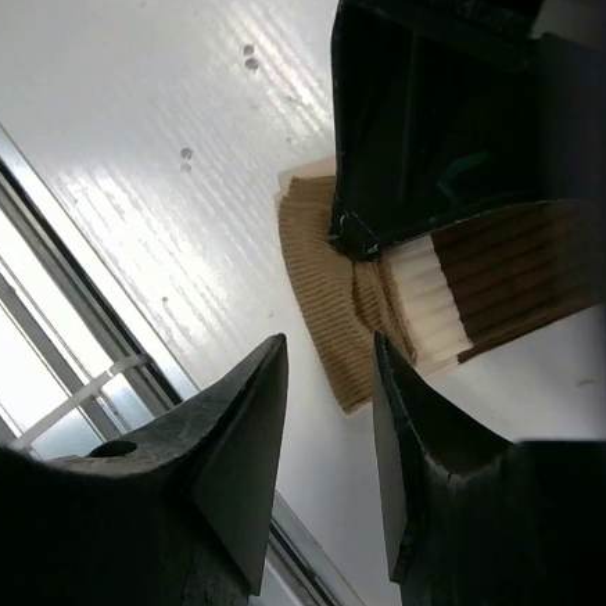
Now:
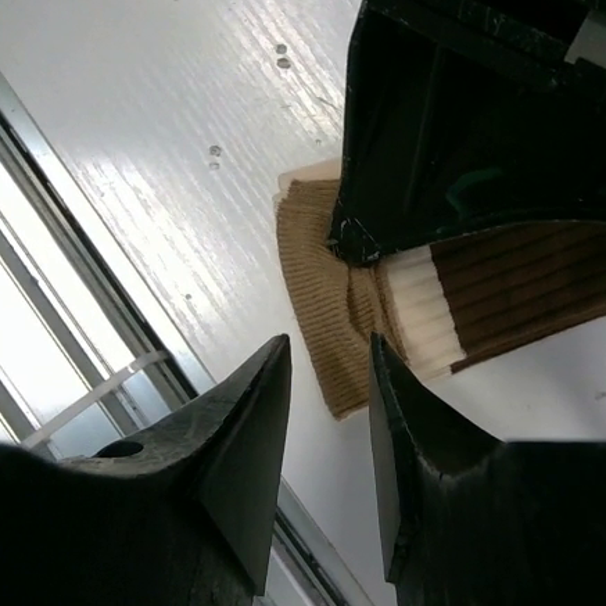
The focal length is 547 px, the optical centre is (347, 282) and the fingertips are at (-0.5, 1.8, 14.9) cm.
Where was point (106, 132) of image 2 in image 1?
[78, 140]
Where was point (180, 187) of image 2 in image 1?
[153, 191]
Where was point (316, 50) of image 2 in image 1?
[284, 49]
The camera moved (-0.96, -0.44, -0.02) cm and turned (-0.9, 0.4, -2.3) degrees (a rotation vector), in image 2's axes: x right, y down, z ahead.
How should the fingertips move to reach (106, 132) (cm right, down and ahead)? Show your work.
In image 1: (78, 140)
Lens distortion: small
Without the rotation = (78, 140) rotated by (0.9, -0.4, 2.3) degrees = (78, 119)
Parallax in x = 78 - 106 = -28 px
Pixels from centre = 78 - 347 = -269 px
Depth = (focal length · move right - pixels from centre · move ahead) / parallax = (547 · (-0.96) - (-269) · (-0.02)) / (-28) = (-525.12 - 5.38) / (-28) = -530.5 / (-28) = 18.9 cm
Right of the camera = (x - centre x) · depth / focal length = (106 - 347) · 18.9 / 547 = -8.3 cm
Down from the camera = (y - centre y) · depth / focal length = (132 - 282) · 18.9 / 547 = -5.2 cm
Offset = (right, down, depth) - fingertips = (-8.3, -5.2, 18.9) - (-0.5, 1.8, 14.9) = (-7.8, -7.0, 4.0) cm
Would the fingertips close on that exact spot? no
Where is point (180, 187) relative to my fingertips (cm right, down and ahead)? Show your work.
In image 1: (153, 191)
Lens distortion: small
Without the rotation = (153, 191) rotated by (0.9, -0.4, 2.3) degrees = (152, 174)
Parallax in x = 152 - 180 = -28 px
Pixels from centre = 152 - 347 = -195 px
Depth = (focal length · move right - pixels from centre · move ahead) / parallax = (547 · (-0.96) - (-195) · (-0.02)) / (-28) = (-525.12 - 3.9) / (-28) = -529.02 / (-28) = 18.9 cm
Right of the camera = (x - centre x) · depth / focal length = (180 - 347) · 18.9 / 547 = -5.8 cm
Down from the camera = (y - centre y) · depth / focal length = (187 - 282) · 18.9 / 547 = -3.3 cm
Offset = (right, down, depth) - fingertips = (-5.8, -3.3, 18.9) - (-0.5, 1.8, 14.9) = (-5.3, -5.1, 4.0) cm
Would the fingertips close on that exact spot? no
